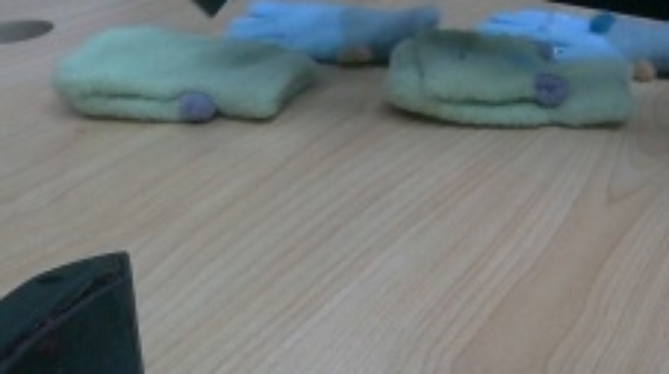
Length of the pale green mitten at (470,78) (longest side)? I need it in metres. Round it. Tell me briefly.
=> Best guess, 0.11 m.
Find the distance between the pale green mitten at (470,78) and the camera. I need it in metres. Round it. Tell me briefly.
=> Roughly 0.28 m from the viewpoint.
